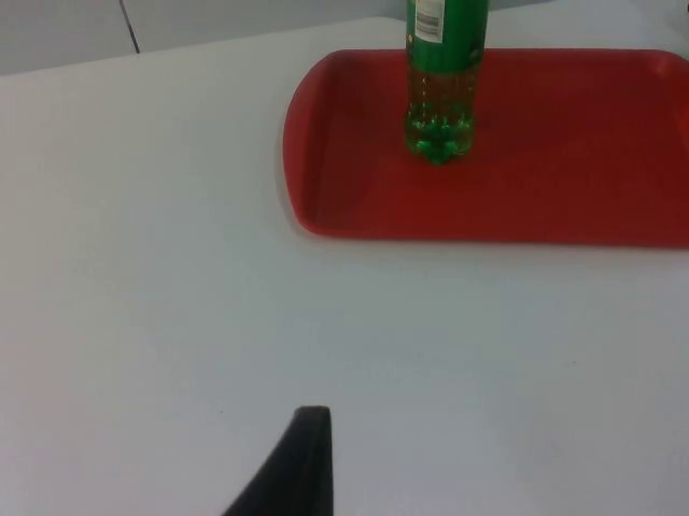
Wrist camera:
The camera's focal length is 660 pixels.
| the spot at pixel (446, 178)-the spot at pixel (44, 448) closer to camera | the spot at pixel (44, 448) |
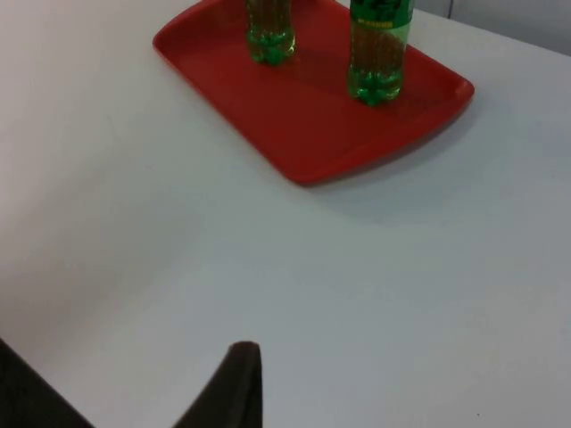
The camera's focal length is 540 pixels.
| the spot at pixel (456, 193)-the spot at pixel (313, 327) closer to camera | the spot at pixel (313, 327) |
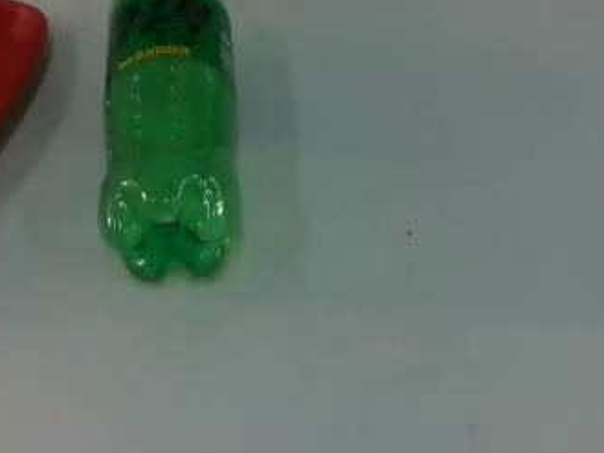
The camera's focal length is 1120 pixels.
| the spot at pixel (450, 32)-the spot at pixel (364, 233) closer to camera | the spot at pixel (364, 233) |
